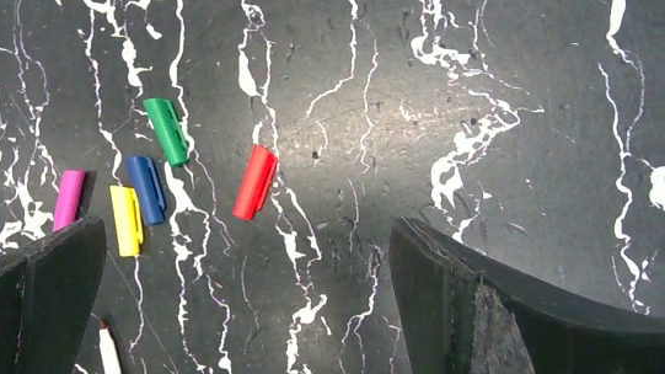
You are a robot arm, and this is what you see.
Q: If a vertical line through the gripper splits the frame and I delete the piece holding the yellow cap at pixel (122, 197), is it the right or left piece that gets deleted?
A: left
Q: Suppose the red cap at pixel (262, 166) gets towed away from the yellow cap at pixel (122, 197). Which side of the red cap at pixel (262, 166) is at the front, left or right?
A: right
